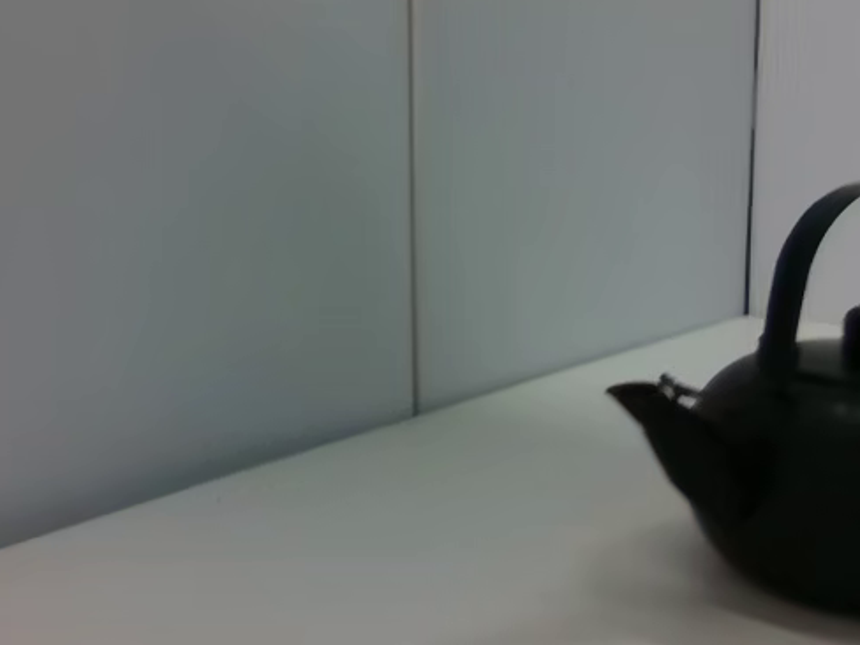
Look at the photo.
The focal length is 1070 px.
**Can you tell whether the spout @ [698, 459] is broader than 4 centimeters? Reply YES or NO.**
NO

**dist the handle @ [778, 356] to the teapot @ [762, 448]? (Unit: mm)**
I get 35 millimeters.

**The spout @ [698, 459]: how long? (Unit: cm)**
6.5 centimeters.

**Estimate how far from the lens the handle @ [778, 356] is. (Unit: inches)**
Maybe 15.6 inches.

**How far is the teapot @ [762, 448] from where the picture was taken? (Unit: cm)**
Somewhere near 38.5 centimeters.

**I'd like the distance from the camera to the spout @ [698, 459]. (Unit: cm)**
Close to 38.2 centimeters.

